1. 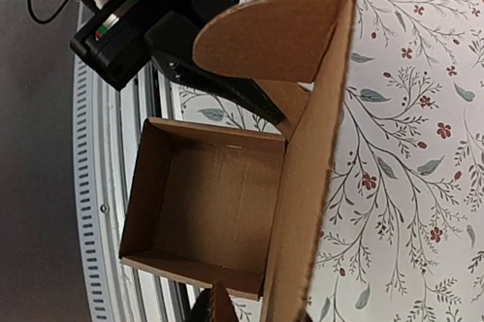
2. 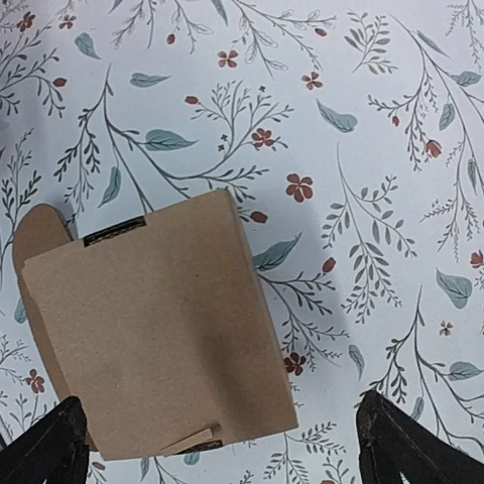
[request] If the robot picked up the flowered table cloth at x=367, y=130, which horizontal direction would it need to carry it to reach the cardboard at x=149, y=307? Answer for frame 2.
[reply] left
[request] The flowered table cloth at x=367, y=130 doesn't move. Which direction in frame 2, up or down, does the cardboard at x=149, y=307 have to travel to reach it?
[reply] up
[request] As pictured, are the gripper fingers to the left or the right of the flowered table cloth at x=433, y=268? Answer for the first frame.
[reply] left
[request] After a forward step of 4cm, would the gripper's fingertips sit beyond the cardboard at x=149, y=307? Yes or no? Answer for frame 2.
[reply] no
